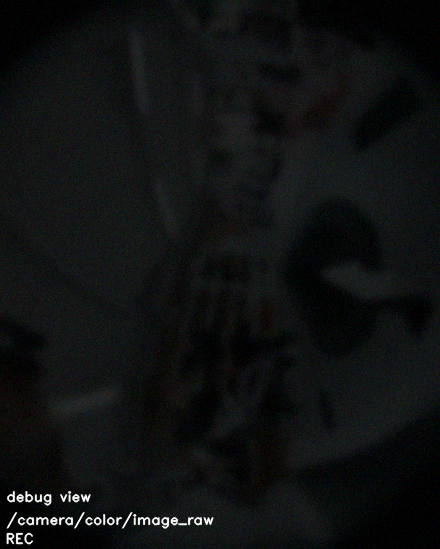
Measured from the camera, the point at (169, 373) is 7.3 feet away.
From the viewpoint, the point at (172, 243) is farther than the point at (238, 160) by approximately 5.4 feet.
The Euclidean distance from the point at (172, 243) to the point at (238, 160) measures 7.7 feet.
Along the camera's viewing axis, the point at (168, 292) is 9.6 feet out.
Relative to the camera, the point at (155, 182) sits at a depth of 5.2 feet.
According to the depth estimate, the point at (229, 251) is 10.1 feet from the camera.
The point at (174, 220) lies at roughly 11.1 feet from the camera.
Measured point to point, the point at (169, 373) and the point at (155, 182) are 11.5 feet apart.
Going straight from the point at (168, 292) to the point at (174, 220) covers 6.6 feet.
